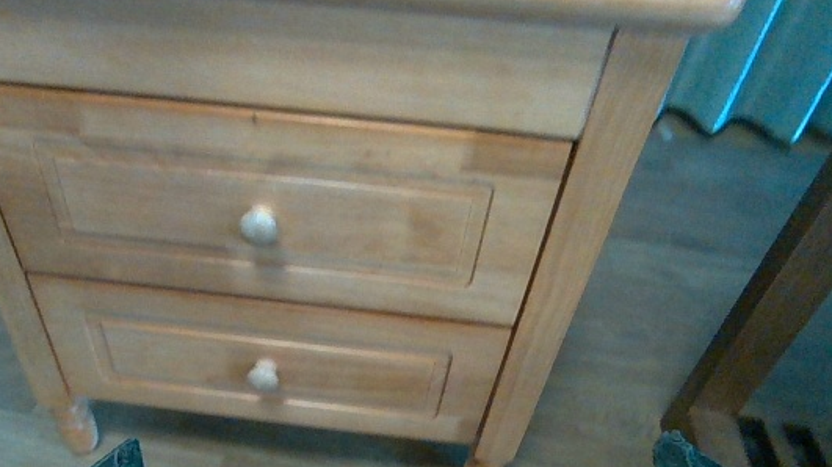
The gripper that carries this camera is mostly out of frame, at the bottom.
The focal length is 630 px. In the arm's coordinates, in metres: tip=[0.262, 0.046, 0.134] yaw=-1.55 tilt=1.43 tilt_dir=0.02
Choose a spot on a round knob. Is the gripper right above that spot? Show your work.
Round knob: pixel (260, 229)
Spot straight below the gripper: below the image
Error right in the image: about -0.055 m
Error up in the image: about 0.285 m
Image right, in the arm's axes = (cos(yaw), sin(yaw)) = (cos(-1.55), sin(-1.55)) = (0.021, -1.000)
Image up, in the arm's axes = (-sin(yaw), cos(yaw)) = (1.000, 0.021)
Move = error right * image right + error up * image up = -0.055 * (0.021, -1.000) + 0.285 * (1.000, 0.021) = (0.284, 0.061) m
New position = tip + move = (0.262, 0.046) + (0.284, 0.061) = (0.546, 0.107) m
Length of the move = sqrt(0.284^2 + 0.061^2) = 0.290 m
Lined up (within 0.02 m)? 0.290 >= 0.02, so no
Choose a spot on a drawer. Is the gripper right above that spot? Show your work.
Drawer: pixel (148, 347)
Spot straight below the gripper: below the image
Error right in the image: about -0.156 m
Error up in the image: about 0.318 m
Image right, in the arm's axes = (cos(yaw), sin(yaw)) = (cos(-1.55), sin(-1.55)) = (0.021, -1.000)
Image up, in the arm's axes = (-sin(yaw), cos(yaw)) = (1.000, 0.021)
Move = error right * image right + error up * image up = -0.156 * (0.021, -1.000) + 0.318 * (1.000, 0.021) = (0.315, 0.163) m
New position = tip + move = (0.262, 0.046) + (0.315, 0.163) = (0.577, 0.209) m
Length of the move = sqrt(0.315^2 + 0.163^2) = 0.355 m
Lined up (within 0.02 m)? 0.355 >= 0.02, so no
